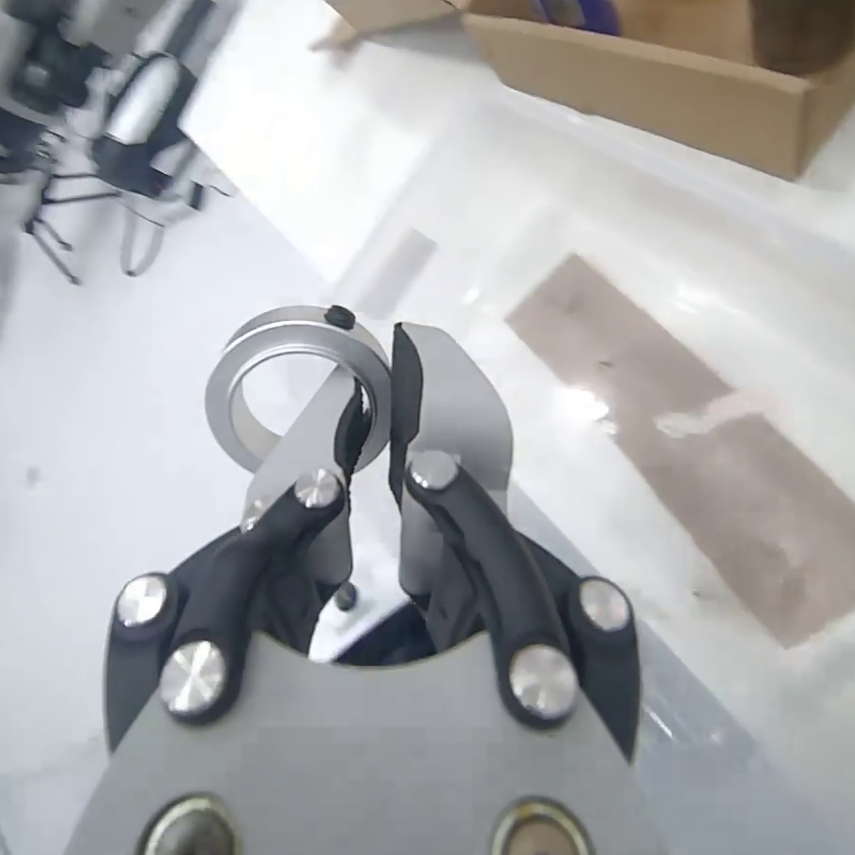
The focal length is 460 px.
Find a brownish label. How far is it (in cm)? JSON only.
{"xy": [783, 535], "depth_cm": 19.5}
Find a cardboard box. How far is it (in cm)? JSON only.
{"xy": [680, 73], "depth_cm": 20.4}
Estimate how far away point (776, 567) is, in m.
0.194
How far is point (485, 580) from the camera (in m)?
0.070
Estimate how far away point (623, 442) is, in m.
0.243
